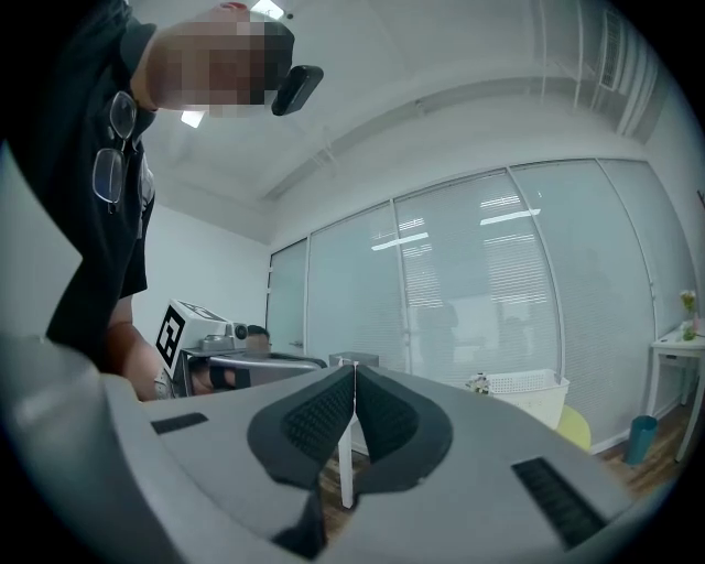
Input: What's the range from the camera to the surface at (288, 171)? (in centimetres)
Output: 209.1
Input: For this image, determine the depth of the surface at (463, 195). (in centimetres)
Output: 114.8
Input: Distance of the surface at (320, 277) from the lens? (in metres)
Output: 1.790
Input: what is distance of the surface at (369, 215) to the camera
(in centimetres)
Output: 159.4
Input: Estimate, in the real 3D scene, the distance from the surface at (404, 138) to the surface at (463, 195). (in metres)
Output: 1.073
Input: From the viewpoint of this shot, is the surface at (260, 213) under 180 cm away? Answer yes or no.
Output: No.
